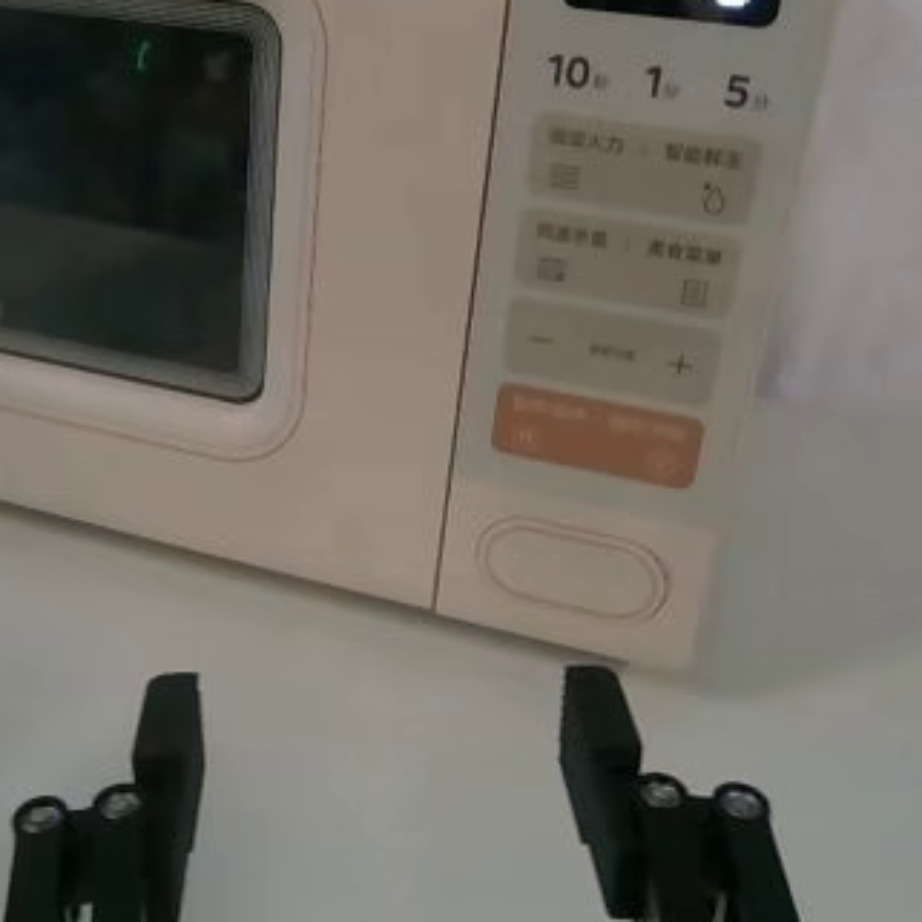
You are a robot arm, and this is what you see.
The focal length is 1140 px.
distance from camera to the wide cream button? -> Approx. 34 cm
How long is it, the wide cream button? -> Approx. 6 cm
